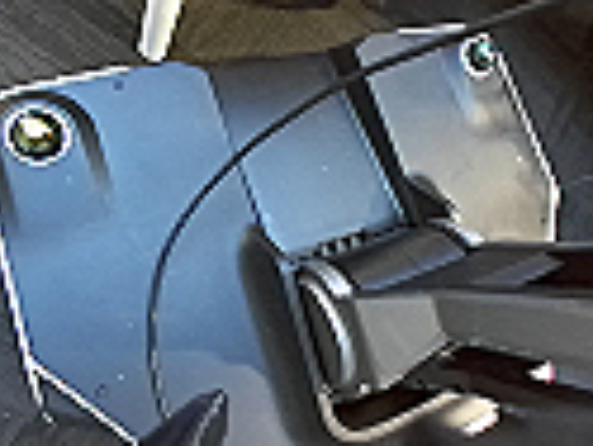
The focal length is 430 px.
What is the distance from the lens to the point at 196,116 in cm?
43.8

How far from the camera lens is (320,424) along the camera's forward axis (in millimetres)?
384

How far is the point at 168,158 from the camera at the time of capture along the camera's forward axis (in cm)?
41.6

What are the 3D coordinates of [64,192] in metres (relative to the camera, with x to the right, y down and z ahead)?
(-0.207, -0.028, 0.371)

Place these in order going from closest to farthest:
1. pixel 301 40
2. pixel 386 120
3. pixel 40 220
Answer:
pixel 40 220
pixel 386 120
pixel 301 40

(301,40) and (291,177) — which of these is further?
(301,40)

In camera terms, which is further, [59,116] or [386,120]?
[386,120]

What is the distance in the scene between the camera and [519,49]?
101.3cm

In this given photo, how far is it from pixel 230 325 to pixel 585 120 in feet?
3.573

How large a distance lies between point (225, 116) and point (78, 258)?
210 millimetres

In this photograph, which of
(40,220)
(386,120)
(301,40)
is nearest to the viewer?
(40,220)

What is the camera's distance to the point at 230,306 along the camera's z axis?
0.401 meters

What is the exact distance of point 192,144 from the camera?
1.406ft

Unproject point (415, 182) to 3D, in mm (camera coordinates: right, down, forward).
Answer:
(140, -48, 513)

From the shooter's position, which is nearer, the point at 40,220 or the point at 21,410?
the point at 40,220

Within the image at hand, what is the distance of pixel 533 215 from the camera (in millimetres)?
578

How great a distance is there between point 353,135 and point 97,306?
356mm

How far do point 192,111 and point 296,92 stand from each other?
0.142 meters

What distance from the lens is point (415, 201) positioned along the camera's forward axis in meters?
0.509

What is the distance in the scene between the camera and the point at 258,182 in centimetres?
46.8

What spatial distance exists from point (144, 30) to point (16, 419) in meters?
0.603

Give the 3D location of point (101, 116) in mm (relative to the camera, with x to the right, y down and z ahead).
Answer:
(-185, -102, 400)

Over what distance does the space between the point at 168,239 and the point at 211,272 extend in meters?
0.051
